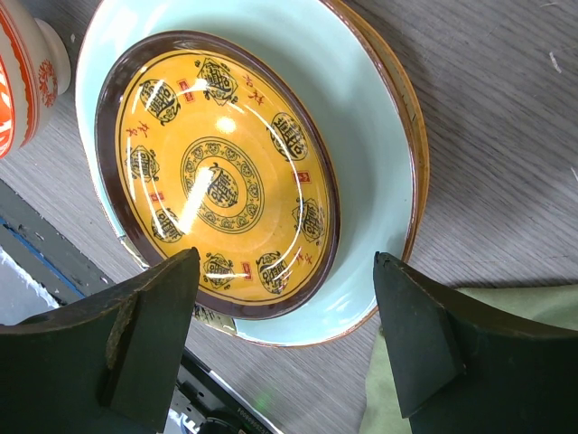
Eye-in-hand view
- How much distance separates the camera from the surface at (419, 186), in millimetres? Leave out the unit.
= 136
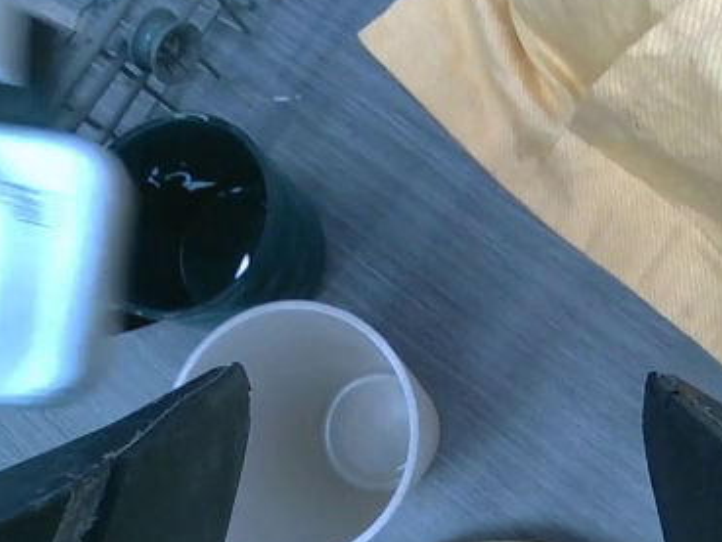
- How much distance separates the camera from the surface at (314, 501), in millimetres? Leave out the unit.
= 318
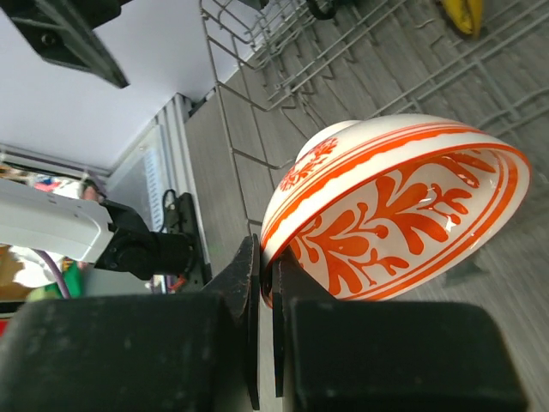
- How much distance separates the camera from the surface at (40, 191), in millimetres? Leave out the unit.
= 354
